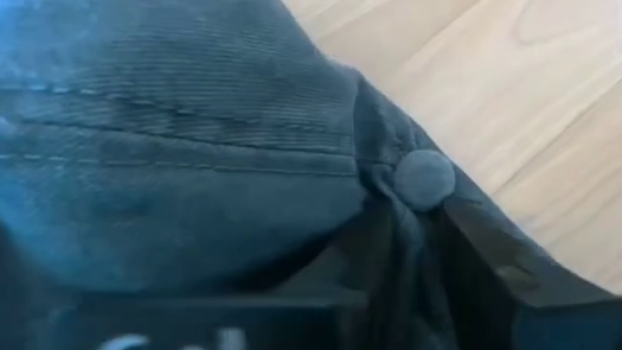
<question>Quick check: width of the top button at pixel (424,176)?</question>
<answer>I'd say 1.4 cm.</answer>
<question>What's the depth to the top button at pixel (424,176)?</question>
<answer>It's roughly 9.1 cm from the lens.</answer>
